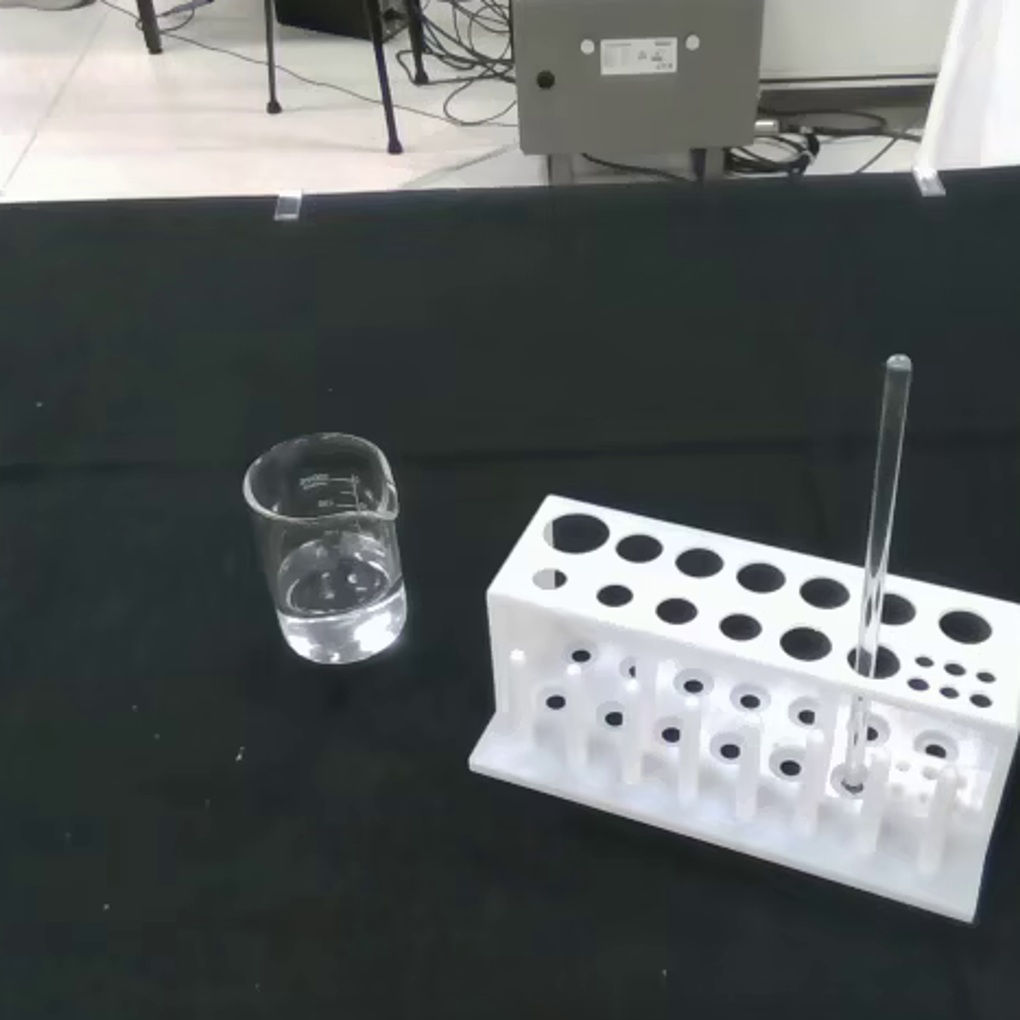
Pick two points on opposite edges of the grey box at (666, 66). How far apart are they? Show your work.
Actual size ≈ 45.4 cm
Opposite edges: (516, 66), (758, 66)
Size in the image = 758 - 516 = 242 px
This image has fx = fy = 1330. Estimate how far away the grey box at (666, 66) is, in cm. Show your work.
Distance = focal length · actual size / size in the image = 1330 · 45.4 / 242 = 249.5 cm
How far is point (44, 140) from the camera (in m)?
2.80
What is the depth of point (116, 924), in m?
0.56
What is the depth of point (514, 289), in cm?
94.0
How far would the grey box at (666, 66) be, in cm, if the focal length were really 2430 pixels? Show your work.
Distance = focal length · actual size / size in the image = 2430 · 45.4 / 242 = 455.9 cm
